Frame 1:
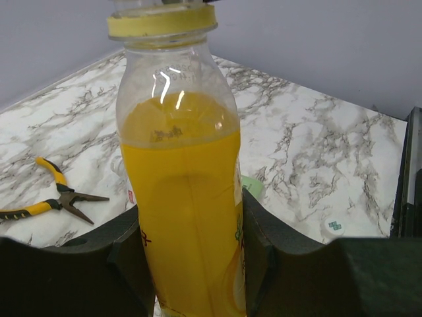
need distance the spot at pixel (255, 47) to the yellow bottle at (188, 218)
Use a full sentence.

The yellow bottle at (188, 218) lies at a distance from the spot at pixel (255, 47) of about 69.4 centimetres.

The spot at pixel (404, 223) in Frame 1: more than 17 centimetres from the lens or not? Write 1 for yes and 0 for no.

1

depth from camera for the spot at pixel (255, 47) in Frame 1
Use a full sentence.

The photo places the spot at pixel (255, 47) in Frame 1 at a depth of 68.4 centimetres.

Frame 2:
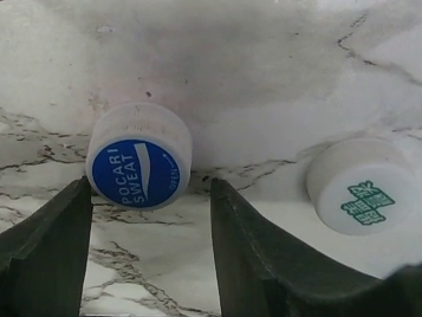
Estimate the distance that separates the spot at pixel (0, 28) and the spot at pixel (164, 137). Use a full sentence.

Measured point to point, the spot at pixel (0, 28) and the spot at pixel (164, 137) are 5.3 centimetres apart.

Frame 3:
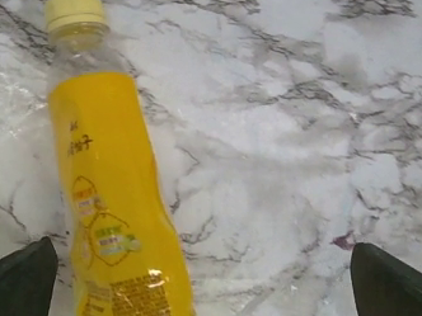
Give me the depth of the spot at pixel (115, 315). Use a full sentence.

Looking through the camera, the spot at pixel (115, 315) is about 22.4 centimetres away.

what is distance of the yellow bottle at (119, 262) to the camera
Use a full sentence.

The z-distance from the camera to the yellow bottle at (119, 262) is 22.4 centimetres.

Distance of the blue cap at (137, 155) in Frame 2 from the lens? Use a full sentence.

The blue cap at (137, 155) in Frame 2 lies at roughly 12.5 centimetres from the camera.

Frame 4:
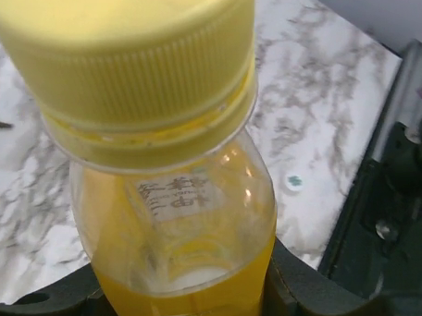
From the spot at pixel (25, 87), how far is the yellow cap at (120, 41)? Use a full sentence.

The spot at pixel (25, 87) and the yellow cap at (120, 41) are 43.8 centimetres apart.

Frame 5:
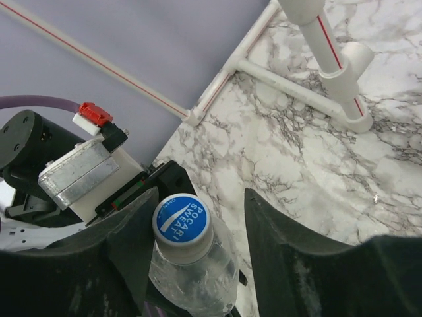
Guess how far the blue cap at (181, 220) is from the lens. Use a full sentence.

Relative to the camera, the blue cap at (181, 220) sits at a depth of 12.5 centimetres.

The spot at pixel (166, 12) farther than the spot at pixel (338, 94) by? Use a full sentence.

Along the optical axis, the spot at pixel (166, 12) is offset behind the spot at pixel (338, 94) by 28.8 centimetres.

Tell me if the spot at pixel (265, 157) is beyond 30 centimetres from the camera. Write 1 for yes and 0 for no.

1

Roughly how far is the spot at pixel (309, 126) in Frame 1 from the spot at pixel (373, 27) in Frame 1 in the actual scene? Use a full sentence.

As the crow flies, the spot at pixel (309, 126) in Frame 1 to the spot at pixel (373, 27) in Frame 1 is 24.5 centimetres.

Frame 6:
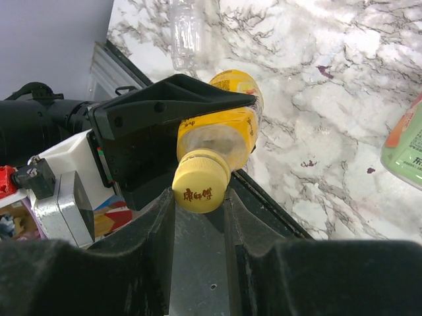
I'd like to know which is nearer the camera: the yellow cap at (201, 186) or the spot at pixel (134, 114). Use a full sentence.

Between the yellow cap at (201, 186) and the spot at pixel (134, 114), the lens is nearest to the yellow cap at (201, 186).

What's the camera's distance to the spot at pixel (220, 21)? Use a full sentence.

The distance between the lens and the spot at pixel (220, 21) is 44.0 centimetres.

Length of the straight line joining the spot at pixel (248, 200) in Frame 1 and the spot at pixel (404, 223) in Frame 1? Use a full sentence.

The Euclidean distance from the spot at pixel (248, 200) in Frame 1 to the spot at pixel (404, 223) in Frame 1 measures 39.9 centimetres.

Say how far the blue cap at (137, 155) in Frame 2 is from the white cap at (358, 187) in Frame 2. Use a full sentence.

Measured point to point, the blue cap at (137, 155) in Frame 2 and the white cap at (358, 187) in Frame 2 are 6.4 centimetres apart.

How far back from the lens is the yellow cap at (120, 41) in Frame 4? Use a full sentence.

The camera sees the yellow cap at (120, 41) in Frame 4 at a depth of 4.2 centimetres.

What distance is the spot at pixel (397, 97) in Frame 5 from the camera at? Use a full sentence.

The distance between the lens and the spot at pixel (397, 97) in Frame 5 is 40.6 centimetres.

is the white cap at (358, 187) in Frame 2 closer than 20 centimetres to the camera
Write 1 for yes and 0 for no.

1

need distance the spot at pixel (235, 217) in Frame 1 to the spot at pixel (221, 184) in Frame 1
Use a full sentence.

From the spot at pixel (235, 217) in Frame 1 to the spot at pixel (221, 184) in Frame 1 it is 1.6 centimetres.

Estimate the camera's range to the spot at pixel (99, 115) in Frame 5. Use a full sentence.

The camera's distance to the spot at pixel (99, 115) in Frame 5 comes out to 16.8 centimetres.

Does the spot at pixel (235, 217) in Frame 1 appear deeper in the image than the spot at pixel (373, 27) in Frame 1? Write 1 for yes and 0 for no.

0

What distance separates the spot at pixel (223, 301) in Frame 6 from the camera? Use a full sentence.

The camera's distance to the spot at pixel (223, 301) in Frame 6 comes out to 57.6 centimetres.

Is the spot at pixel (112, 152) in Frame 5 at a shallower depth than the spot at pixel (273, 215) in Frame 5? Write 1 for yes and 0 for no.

0

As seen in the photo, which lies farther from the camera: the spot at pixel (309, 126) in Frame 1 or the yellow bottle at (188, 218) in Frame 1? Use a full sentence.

Of the spot at pixel (309, 126) in Frame 1 and the yellow bottle at (188, 218) in Frame 1, the more distant from the viewpoint is the spot at pixel (309, 126) in Frame 1.

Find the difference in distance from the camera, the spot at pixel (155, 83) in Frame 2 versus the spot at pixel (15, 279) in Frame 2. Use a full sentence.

Taking the spot at pixel (15, 279) in Frame 2 as the reference, the spot at pixel (155, 83) in Frame 2 is farther away by 5.2 centimetres.

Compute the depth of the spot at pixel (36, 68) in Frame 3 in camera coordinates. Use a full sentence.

The spot at pixel (36, 68) in Frame 3 is at a depth of 28.0 centimetres.

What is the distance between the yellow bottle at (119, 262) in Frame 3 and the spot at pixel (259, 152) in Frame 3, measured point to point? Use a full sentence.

In the real scene, the yellow bottle at (119, 262) in Frame 3 and the spot at pixel (259, 152) in Frame 3 are separated by 13.3 centimetres, point to point.

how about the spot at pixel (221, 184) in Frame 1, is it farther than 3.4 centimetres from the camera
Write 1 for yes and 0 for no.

1

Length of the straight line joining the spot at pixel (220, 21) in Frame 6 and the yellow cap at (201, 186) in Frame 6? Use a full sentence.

Between the spot at pixel (220, 21) in Frame 6 and the yellow cap at (201, 186) in Frame 6, the distance is 39.5 centimetres.

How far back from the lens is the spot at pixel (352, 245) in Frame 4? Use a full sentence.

The spot at pixel (352, 245) in Frame 4 is at a depth of 45.5 centimetres.

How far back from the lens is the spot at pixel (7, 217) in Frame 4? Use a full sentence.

The spot at pixel (7, 217) in Frame 4 lies at roughly 35.9 centimetres from the camera.

